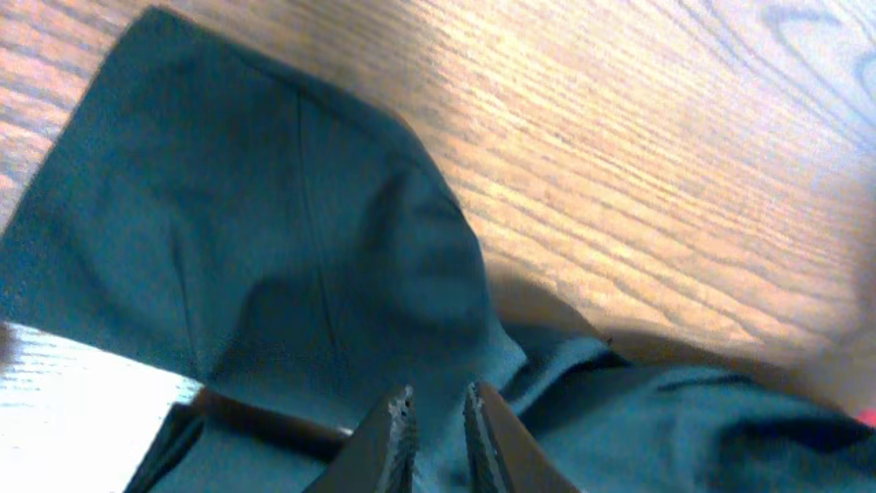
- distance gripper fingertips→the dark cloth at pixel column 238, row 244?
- 12.2 cm, roughly.
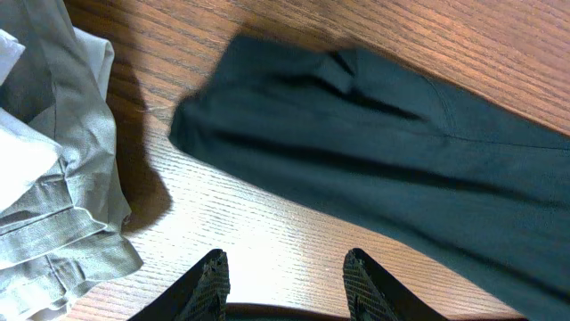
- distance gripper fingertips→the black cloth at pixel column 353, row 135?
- 14.8 cm, roughly.
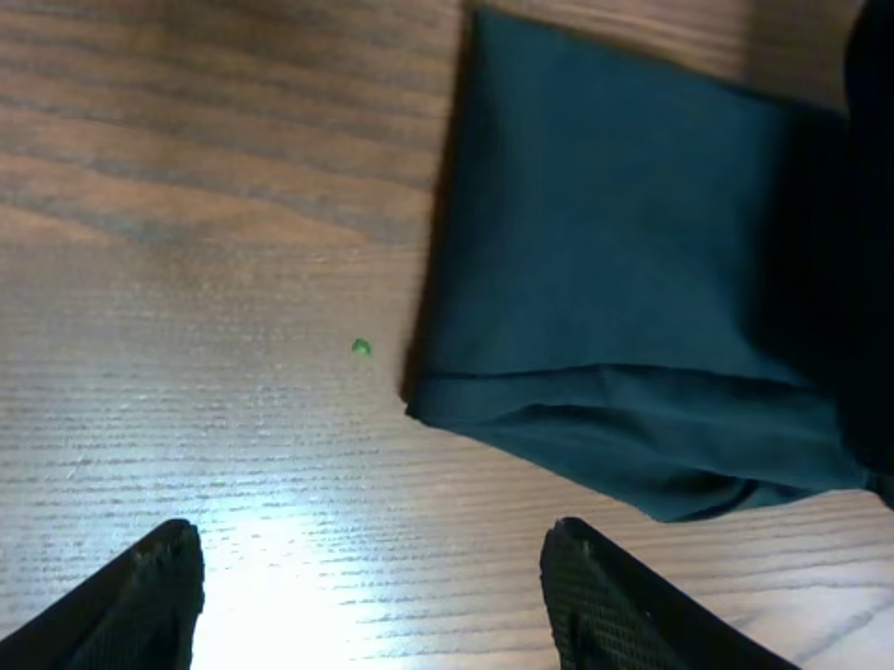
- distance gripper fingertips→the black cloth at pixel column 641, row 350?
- 19.9 cm, roughly.
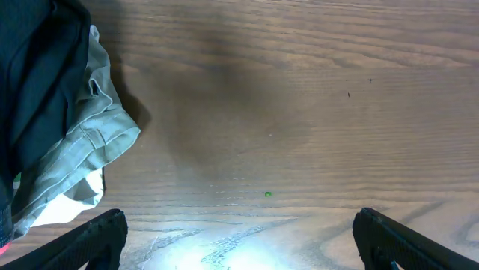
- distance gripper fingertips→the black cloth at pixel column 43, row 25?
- 17.4 cm, roughly.
